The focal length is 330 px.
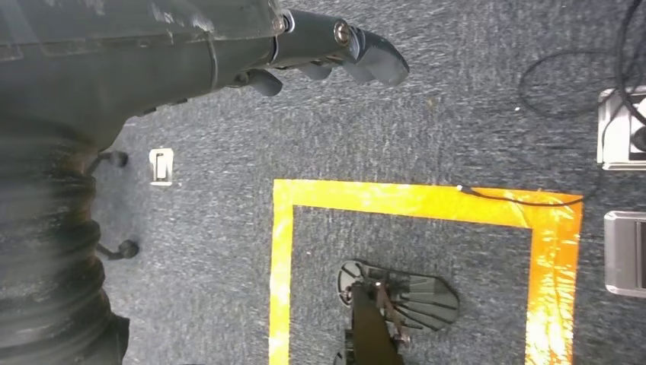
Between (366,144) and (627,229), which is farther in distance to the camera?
(366,144)

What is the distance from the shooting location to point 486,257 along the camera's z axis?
21.06 inches

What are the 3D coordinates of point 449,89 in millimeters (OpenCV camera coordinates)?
(219, -157, 570)

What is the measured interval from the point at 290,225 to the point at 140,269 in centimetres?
66.3

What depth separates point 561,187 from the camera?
0.484 metres

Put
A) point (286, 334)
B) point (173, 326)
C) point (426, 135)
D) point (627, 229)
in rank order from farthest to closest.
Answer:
point (173, 326) → point (286, 334) → point (426, 135) → point (627, 229)

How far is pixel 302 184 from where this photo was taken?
0.733 m

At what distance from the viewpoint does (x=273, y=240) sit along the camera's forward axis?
0.780 meters

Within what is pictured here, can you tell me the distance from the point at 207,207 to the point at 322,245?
385 mm

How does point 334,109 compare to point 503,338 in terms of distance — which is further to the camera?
point 334,109

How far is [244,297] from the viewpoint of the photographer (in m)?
0.834

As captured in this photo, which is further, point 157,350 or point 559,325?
point 157,350

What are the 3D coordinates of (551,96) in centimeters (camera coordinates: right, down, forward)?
(34.6, -12.5, 49.3)

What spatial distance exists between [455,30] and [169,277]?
1002 millimetres

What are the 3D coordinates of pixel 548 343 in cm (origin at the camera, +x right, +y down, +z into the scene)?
(34.0, 24.7, 48.9)

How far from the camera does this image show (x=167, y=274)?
1013 mm

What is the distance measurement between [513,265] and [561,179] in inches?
5.86

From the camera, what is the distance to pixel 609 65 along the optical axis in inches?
18.10

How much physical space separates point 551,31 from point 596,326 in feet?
1.438

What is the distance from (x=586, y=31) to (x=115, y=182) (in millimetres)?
1345

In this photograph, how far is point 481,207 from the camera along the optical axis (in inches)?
21.24

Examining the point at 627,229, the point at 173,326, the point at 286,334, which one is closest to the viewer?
the point at 627,229

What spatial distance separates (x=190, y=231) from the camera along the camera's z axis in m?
0.951
